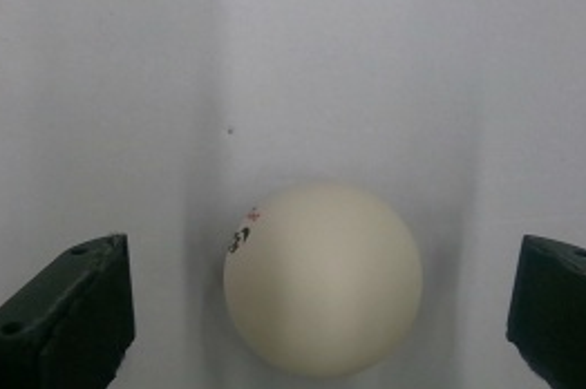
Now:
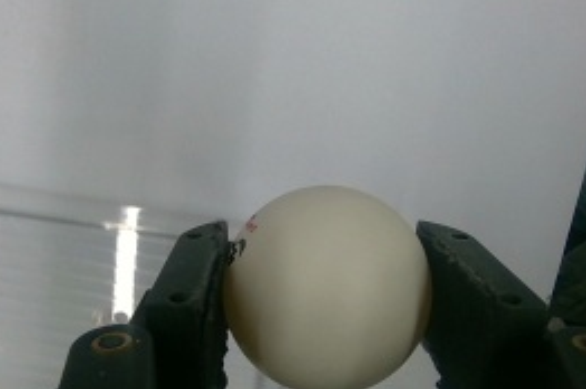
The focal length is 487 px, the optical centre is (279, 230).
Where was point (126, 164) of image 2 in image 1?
out of view
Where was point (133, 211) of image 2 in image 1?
out of view
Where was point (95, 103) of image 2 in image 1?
out of view
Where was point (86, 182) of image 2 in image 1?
out of view
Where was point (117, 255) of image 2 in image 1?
out of view
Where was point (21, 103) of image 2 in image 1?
out of view
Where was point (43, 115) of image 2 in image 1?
out of view
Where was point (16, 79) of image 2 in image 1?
out of view
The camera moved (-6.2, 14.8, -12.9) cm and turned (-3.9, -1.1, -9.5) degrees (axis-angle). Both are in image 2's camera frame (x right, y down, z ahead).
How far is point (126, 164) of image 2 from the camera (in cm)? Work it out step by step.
Same point in image 1: out of view, so can't triangulate
Depth by eye: about 29.4 cm
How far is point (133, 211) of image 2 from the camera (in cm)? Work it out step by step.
Same point in image 1: out of view, so can't triangulate
Depth by eye: about 29.9 cm
